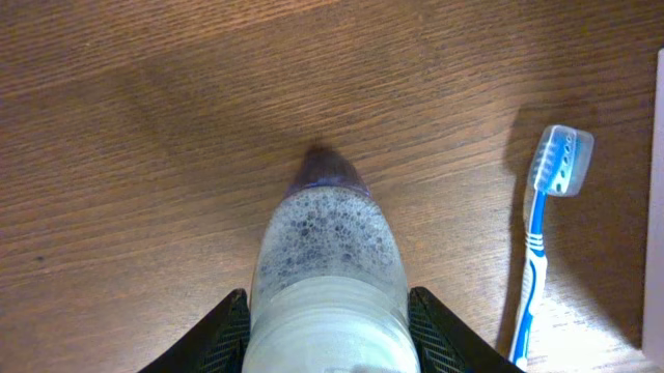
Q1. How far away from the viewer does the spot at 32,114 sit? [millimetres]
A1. 185 millimetres

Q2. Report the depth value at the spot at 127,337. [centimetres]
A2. 21.4 centimetres

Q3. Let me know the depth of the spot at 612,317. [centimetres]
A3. 21.2 centimetres

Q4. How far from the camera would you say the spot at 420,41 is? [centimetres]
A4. 17.7 centimetres

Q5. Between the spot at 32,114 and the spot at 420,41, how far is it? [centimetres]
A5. 21.6 centimetres

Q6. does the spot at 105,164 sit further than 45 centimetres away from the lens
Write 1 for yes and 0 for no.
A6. 0

